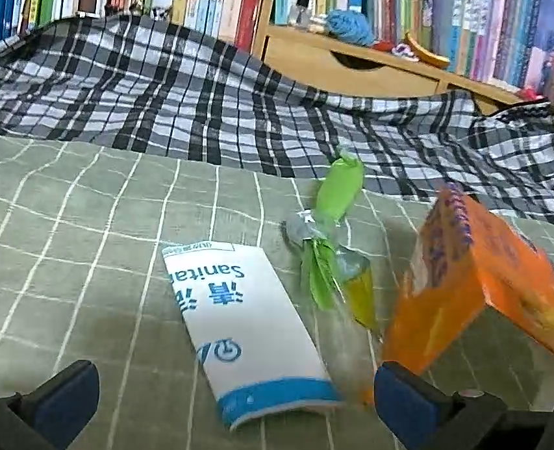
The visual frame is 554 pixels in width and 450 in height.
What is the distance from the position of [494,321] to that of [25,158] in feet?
1.117

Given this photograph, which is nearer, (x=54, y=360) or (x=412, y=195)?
(x=54, y=360)

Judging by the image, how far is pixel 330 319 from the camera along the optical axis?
25.7cm

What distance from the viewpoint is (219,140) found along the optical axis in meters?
0.439

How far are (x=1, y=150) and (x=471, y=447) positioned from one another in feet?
1.158

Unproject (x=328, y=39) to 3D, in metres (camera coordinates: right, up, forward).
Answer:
(0.068, 0.238, 0.589)

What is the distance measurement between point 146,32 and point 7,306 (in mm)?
428

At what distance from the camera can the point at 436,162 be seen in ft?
1.694

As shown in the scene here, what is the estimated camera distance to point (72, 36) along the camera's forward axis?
52.4cm

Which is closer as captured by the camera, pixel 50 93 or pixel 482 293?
pixel 482 293

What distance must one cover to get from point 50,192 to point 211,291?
0.123 metres

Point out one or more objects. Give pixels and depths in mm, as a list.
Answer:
- white sanitary packet (250, 334): 219 mm

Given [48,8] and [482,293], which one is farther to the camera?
[48,8]

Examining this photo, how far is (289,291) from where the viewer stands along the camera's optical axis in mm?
268

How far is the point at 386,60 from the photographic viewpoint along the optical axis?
597 millimetres

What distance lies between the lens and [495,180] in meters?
0.520

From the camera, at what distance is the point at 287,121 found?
1.690 ft

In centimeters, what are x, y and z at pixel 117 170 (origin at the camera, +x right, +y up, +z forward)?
(-11.0, 3.9, 32.5)
